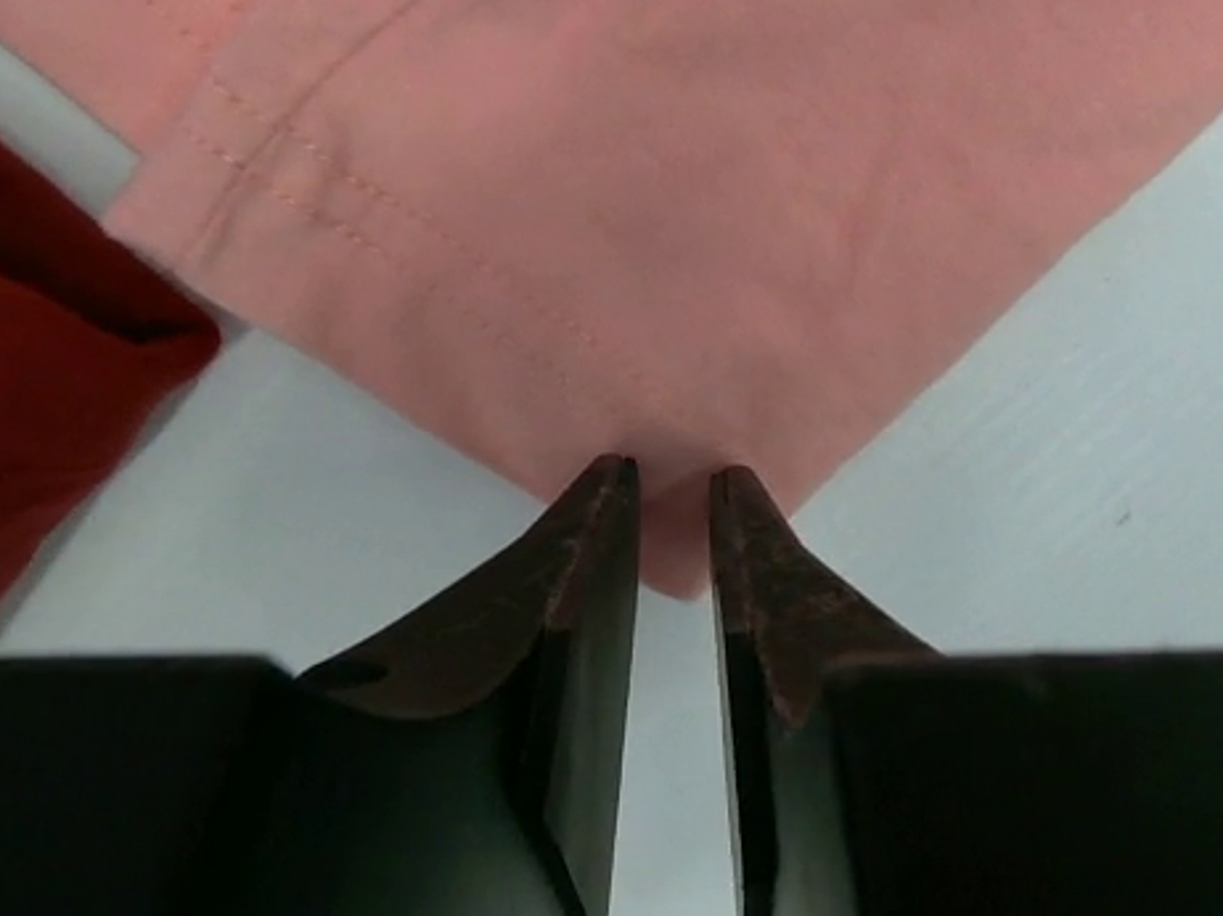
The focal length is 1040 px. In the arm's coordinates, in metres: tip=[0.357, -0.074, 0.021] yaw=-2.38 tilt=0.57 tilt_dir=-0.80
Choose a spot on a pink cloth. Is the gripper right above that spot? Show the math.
Pink cloth: pixel (628, 80)
Spot straight below the gripper: (674, 466)
Offset right in the picture ≈ -0.004 m
Offset up in the picture ≈ 0.055 m
Picture right, in the arm's axes = (cos(yaw), sin(yaw)) = (cos(-2.38), sin(-2.38)) = (-0.724, -0.690)
Picture up, in the arm's axes = (-sin(yaw), cos(yaw)) = (0.690, -0.724)
Move = offset right × picture right + offset up × picture up = -0.004 × (-0.724, -0.690) + 0.055 × (0.690, -0.724) = (0.041, -0.037) m
New position = tip + move = (0.357, -0.074) + (0.041, -0.037) = (0.398, -0.111) m
Distance to move = √(0.041² + (-0.037)²) = 0.055 m
Lined up (within 0.02 m)? 0.055 ≥ 0.02, so no
